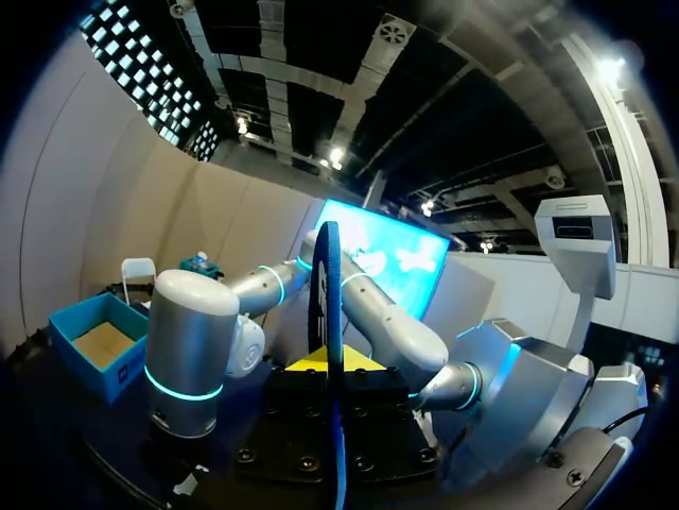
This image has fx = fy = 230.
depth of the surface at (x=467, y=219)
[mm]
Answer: 6738 millimeters
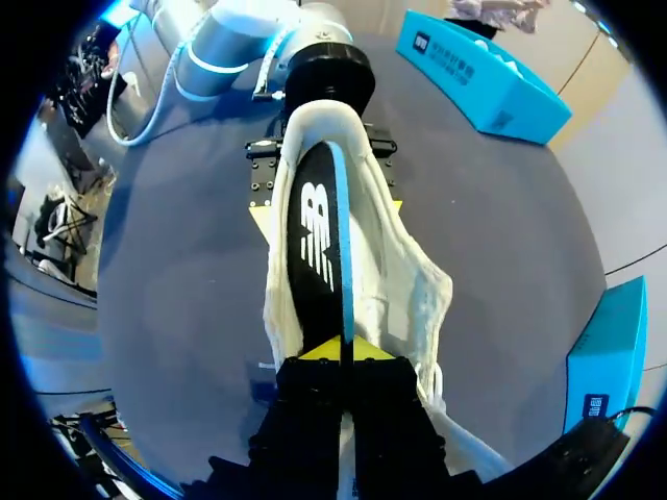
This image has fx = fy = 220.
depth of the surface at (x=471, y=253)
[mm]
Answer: 213 millimeters
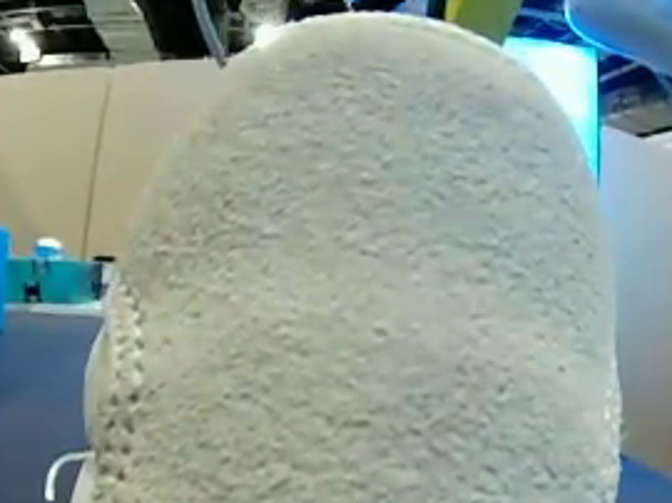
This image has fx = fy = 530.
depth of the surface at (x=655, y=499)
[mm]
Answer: 277 millimeters
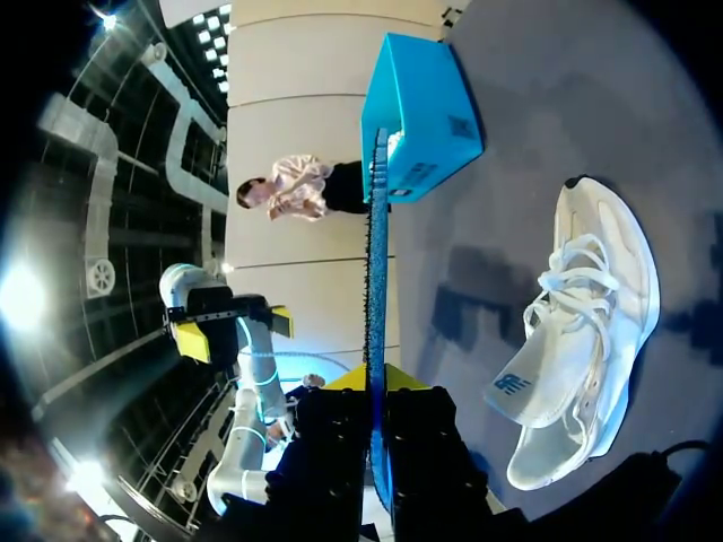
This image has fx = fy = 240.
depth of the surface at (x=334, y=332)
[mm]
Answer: 1947 millimeters
